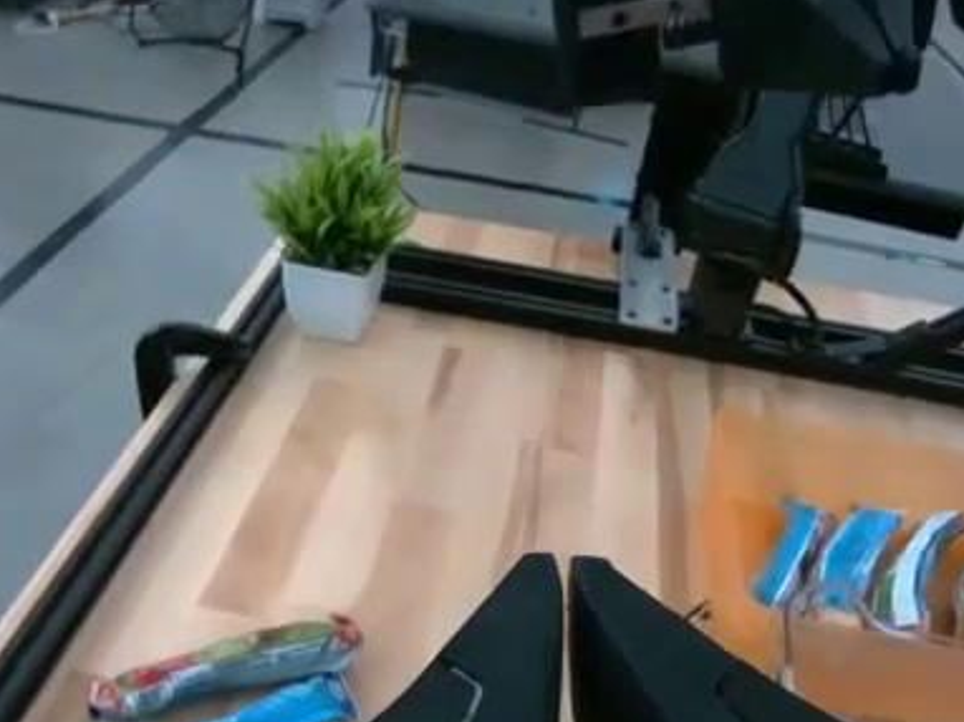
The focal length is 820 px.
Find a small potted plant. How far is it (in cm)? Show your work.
Position in the image: (339, 213)
Edges: (319, 142), (367, 325)
Size in the image = √((367 - 319)² + (325 - 142)²) = 189 px
Real size ≈ 14.1 cm
Depth = focal length · real size / size in the image = 820 · 14.1 / 189 = 61.2 cm
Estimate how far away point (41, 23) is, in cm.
338.7
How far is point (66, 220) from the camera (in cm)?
229.9
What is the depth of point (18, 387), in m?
1.779
